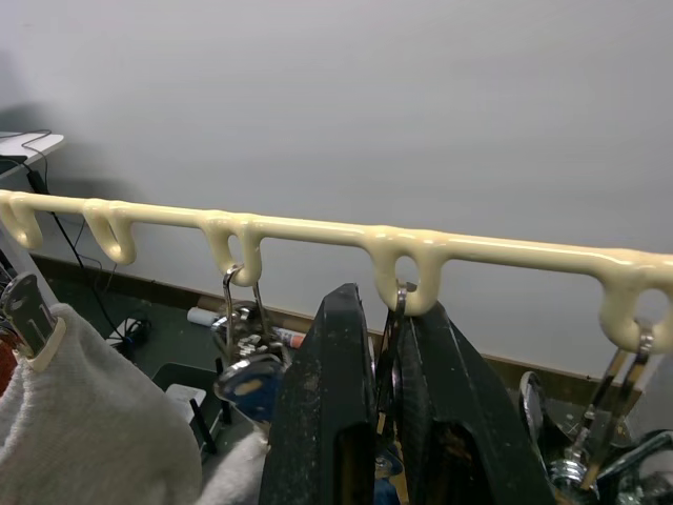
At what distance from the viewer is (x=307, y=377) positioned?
2.65 inches

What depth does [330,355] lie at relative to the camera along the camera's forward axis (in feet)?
0.23

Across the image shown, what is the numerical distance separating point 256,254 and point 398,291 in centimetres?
3.9

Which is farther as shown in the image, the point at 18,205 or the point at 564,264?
the point at 18,205

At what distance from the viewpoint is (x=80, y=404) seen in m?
0.16

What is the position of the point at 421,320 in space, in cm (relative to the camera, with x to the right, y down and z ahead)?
(1.6, 1.4, 8.0)

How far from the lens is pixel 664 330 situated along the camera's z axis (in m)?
0.08

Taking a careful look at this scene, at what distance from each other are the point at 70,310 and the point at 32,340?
2.3cm

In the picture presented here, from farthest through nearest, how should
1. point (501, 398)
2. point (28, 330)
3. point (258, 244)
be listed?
1. point (28, 330)
2. point (258, 244)
3. point (501, 398)

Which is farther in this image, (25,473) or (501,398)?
(25,473)

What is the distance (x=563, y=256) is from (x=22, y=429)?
7.35 inches

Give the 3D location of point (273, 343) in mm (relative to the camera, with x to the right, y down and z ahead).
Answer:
(-17, 24, 105)

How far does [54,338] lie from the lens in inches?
6.07

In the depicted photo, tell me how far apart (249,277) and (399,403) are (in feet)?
0.17

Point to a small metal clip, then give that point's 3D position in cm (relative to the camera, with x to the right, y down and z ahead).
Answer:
(399, 304), at (1.2, 1.1, 8.2)

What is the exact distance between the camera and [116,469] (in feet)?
0.63

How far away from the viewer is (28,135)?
3.134ft

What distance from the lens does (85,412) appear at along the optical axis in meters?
0.17
